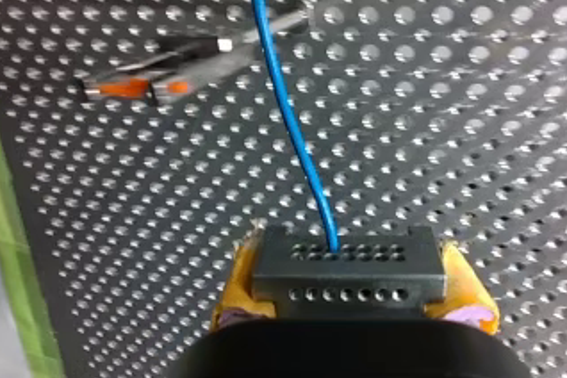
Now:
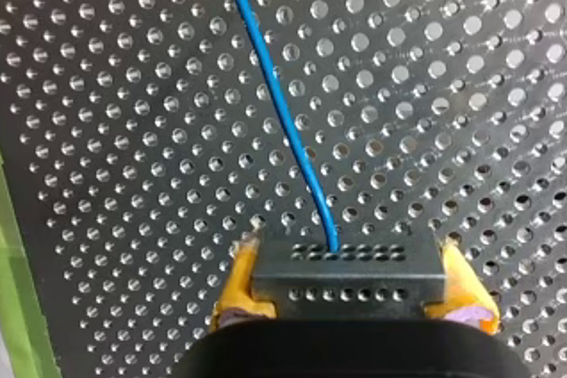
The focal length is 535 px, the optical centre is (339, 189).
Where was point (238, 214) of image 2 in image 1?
[204, 255]
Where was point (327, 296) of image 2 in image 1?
moved
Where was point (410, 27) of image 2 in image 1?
[357, 141]
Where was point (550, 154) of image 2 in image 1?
hidden
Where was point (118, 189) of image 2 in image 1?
[107, 217]
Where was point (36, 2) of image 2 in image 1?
[41, 59]
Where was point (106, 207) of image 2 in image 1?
[96, 229]
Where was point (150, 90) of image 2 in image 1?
[136, 146]
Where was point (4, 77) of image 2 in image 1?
[13, 112]
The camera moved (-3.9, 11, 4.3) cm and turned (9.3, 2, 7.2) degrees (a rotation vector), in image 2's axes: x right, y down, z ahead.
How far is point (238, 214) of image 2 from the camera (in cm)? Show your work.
Same point in image 1: (204, 255)
Lens distortion: small
With the camera's turn undone = (204, 255) rotated by (-9.3, -2, -7.2) degrees = (194, 365)
Disparity in y = 365 - 214 = 151 px
Pixels from centre = 365 - 189 = 176 px
Depth = (focal length × move down - pixels from centre × move ahead) / disparity = (535 × 11 - 176 × 4.3) / 151 = (5885 - 756.8) / 151 = 5128.2 / 151 = 34.0 cm
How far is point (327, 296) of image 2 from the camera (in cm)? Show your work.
Same point in image 1: it moved, so can't triangulate
Depth by eye ≈ 11.3 cm
